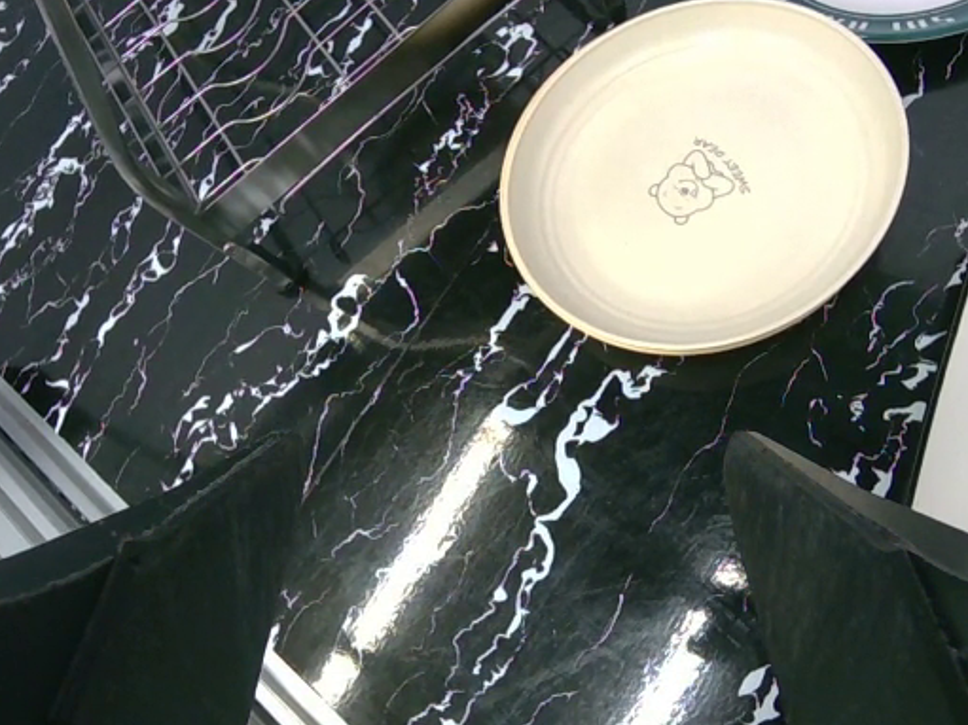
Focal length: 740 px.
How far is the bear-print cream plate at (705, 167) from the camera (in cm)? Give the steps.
Physical size ≈ 19.8 cm
Opposite edges: (519, 268), (892, 82)
Size in pixels = √((892 - 519)² + (268 - 82)²) = 417 px
Distance = focal length · physical size / size in pixels = 740 · 19.8 / 417 = 35.1 cm
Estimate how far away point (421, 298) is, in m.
0.440
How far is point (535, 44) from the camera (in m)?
0.465
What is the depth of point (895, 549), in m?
0.085
